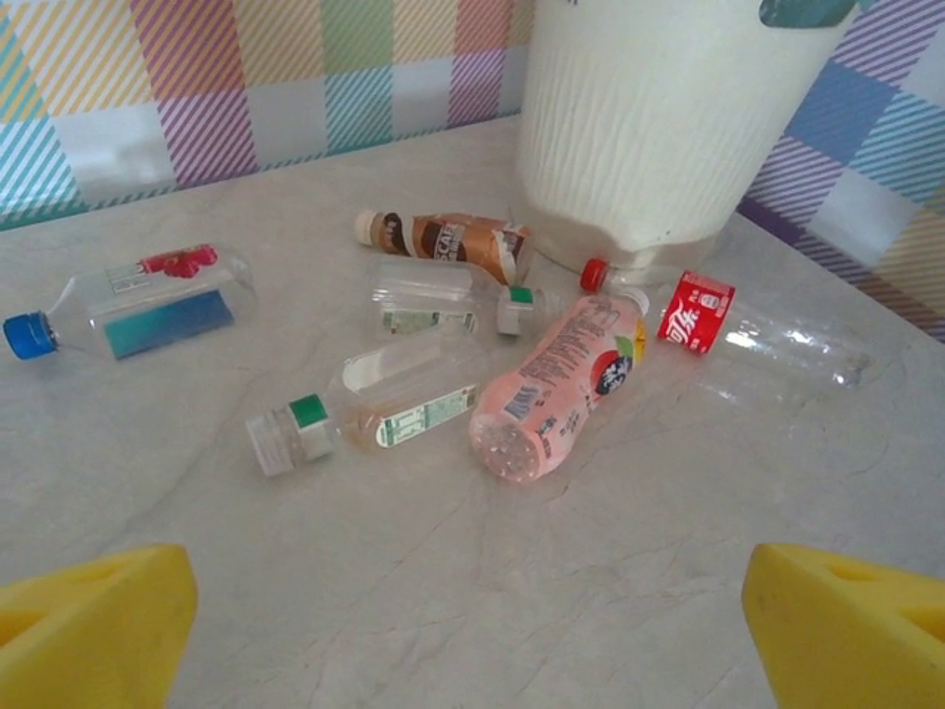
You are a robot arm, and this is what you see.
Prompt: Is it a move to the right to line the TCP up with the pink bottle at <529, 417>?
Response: yep

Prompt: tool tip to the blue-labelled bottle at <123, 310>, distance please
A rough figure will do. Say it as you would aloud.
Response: sixteen inches

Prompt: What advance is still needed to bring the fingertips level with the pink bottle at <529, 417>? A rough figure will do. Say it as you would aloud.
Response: ten inches

